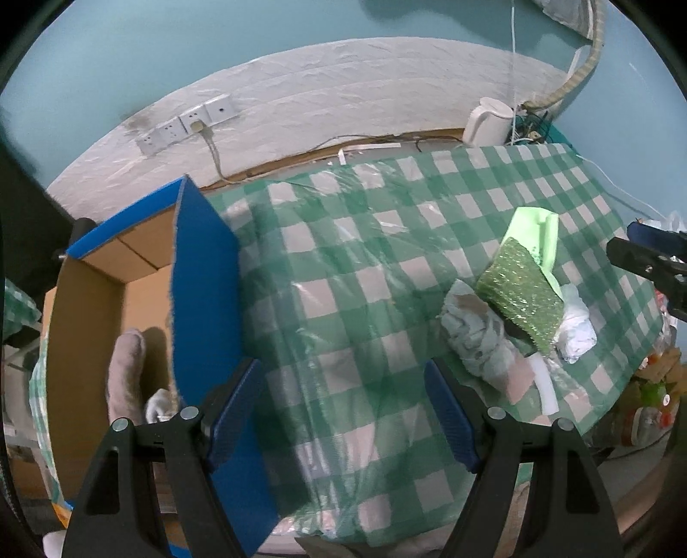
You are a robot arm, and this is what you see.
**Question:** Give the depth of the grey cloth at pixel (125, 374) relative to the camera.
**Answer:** About 17.8 cm.

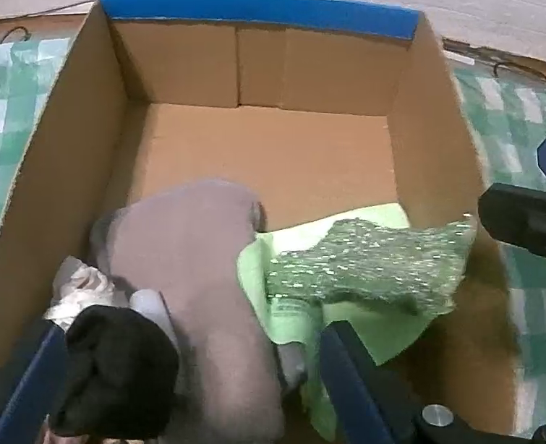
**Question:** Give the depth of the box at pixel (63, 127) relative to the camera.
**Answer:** About 22.7 cm.

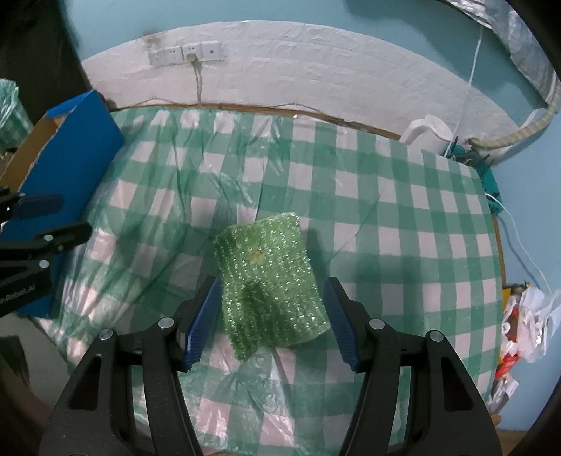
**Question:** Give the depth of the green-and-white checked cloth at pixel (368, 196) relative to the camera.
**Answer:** About 24.7 cm.

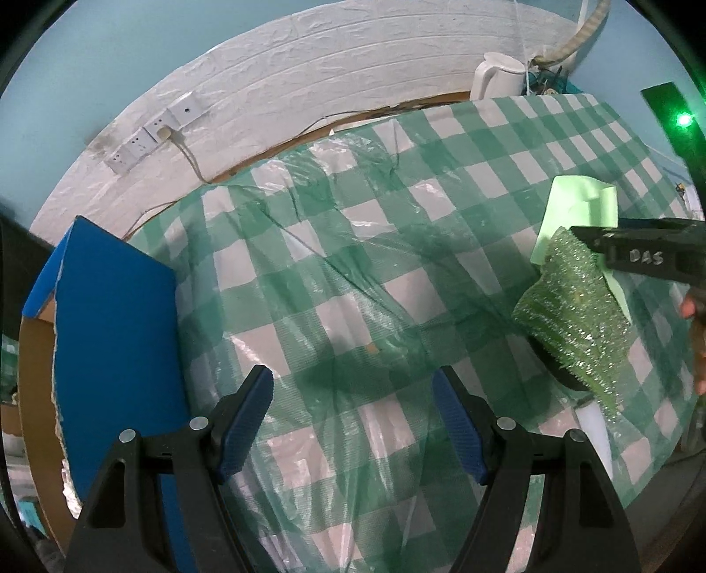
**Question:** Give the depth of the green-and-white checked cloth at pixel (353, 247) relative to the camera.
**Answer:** About 18.6 cm.

